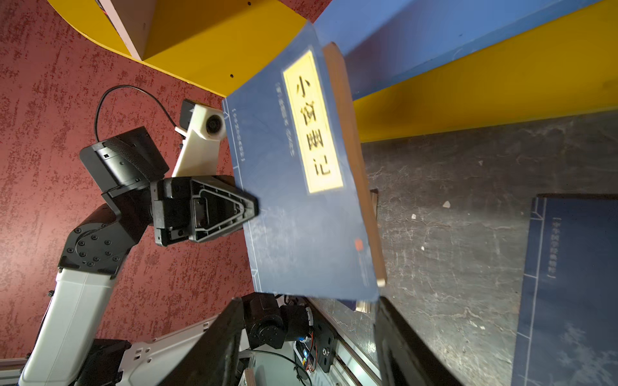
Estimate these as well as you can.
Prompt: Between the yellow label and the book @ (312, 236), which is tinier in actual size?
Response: The yellow label.

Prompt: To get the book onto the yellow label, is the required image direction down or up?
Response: Up.

